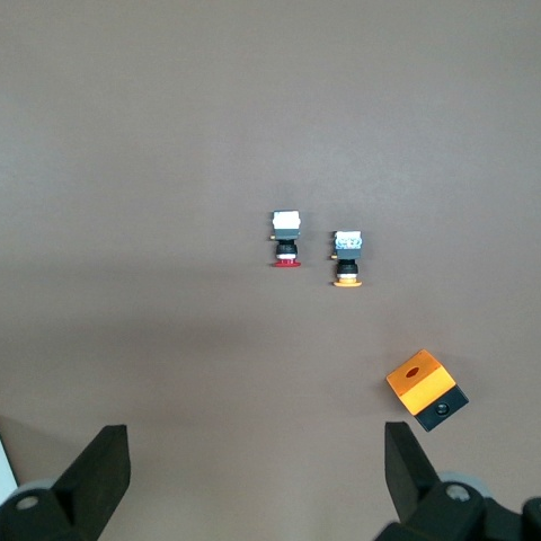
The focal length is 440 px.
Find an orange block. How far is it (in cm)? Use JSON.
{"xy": [419, 382], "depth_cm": 57.5}
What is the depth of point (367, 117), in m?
0.593
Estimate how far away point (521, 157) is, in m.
0.603
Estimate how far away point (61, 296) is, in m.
0.622
